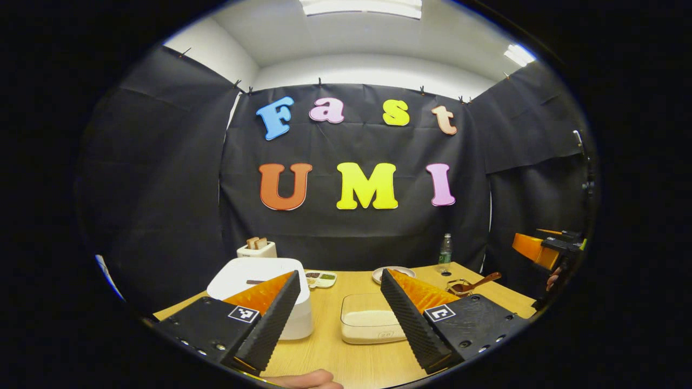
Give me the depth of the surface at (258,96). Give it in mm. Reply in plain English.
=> The surface at (258,96) appears at a camera distance of 950 millimeters.
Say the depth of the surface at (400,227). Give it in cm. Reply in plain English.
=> From the lens, the surface at (400,227) is about 91.4 centimeters away.
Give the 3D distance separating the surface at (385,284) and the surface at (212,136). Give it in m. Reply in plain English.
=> Measured in 3D, the distance from the surface at (385,284) to the surface at (212,136) is 1.148 meters.
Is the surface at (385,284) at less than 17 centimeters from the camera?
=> Yes
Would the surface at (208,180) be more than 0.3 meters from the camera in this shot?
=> Yes
